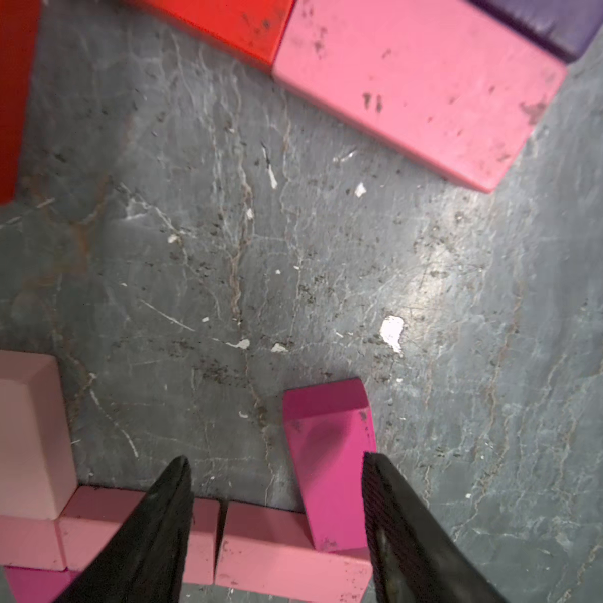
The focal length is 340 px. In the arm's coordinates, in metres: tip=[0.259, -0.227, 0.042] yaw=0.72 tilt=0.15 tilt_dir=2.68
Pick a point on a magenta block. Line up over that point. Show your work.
Magenta block: at (324, 448)
Spot straight below the gripper: (281, 435)
Gap right in the picture ~ 0.014 m
Gap up in the picture ~ -0.005 m
Picture right, in the arm's axes = (cos(yaw), sin(yaw)) = (cos(0.72), sin(0.72)) = (0.752, 0.659)
Picture up, in the arm's axes = (-sin(yaw), cos(yaw)) = (-0.659, 0.752)
Move = gap right * picture right + gap up * picture up = 0.014 * (0.752, 0.659) + (-0.005) * (-0.659, 0.752) = (0.014, 0.005) m
Target = tip + move = (0.259, -0.227) + (0.014, 0.005) = (0.273, -0.222) m
Distance to move = sqrt(0.014**2 + 0.005**2) = 0.015 m
Lined up to begin with (within 0.02 m)? 0.015 < 0.02, so yes
